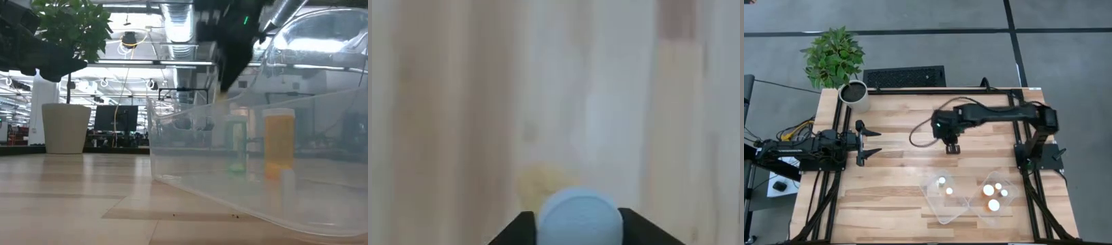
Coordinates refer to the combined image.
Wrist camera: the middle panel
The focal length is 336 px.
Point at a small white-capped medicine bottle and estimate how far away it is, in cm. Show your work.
Position in the image: (579, 233)
Edge pixels: (537, 233), (623, 233)
Span in the image = 623 - 537 = 86 px
Actual span ≈ 2.3 cm
Depth = focal length * actual span / span in the image = 336 * 2.3 / 86 = 9.0 cm
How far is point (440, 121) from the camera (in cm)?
22.2
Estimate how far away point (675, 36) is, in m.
0.227
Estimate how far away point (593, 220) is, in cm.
9.2
